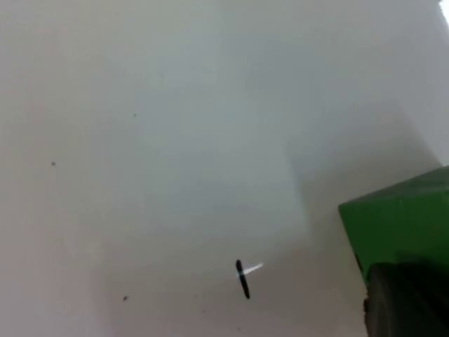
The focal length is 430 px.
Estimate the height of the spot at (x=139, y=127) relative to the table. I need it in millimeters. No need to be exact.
0 millimeters
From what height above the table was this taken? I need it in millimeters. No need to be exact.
137 millimeters
